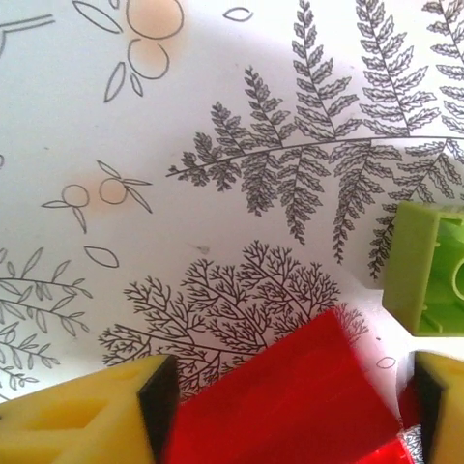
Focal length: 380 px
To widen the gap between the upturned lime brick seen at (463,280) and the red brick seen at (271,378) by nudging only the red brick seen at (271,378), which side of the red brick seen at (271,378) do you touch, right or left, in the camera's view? Right
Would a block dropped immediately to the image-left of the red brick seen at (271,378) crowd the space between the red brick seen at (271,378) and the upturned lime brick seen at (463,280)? No
